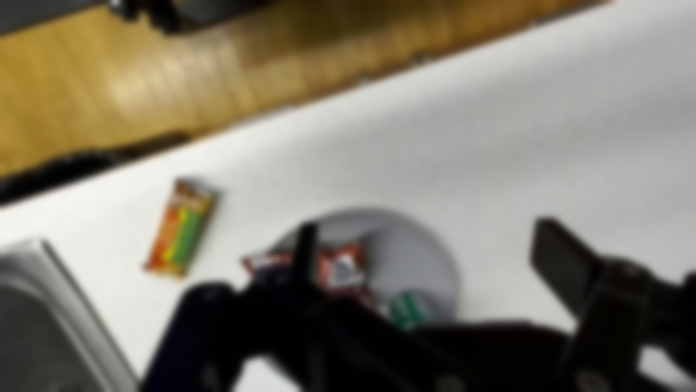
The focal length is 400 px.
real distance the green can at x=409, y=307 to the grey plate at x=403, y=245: 74mm
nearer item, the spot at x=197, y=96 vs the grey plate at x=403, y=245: The grey plate at x=403, y=245
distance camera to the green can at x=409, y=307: 477mm
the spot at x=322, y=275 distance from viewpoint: 454mm
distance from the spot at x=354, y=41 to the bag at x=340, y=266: 894mm
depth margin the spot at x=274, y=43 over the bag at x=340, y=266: 694mm
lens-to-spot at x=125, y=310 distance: 489mm
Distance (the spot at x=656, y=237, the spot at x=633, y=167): 107mm
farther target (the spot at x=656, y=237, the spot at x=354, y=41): The spot at x=354, y=41
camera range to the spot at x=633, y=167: 482mm
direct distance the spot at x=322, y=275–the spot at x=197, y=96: 921mm
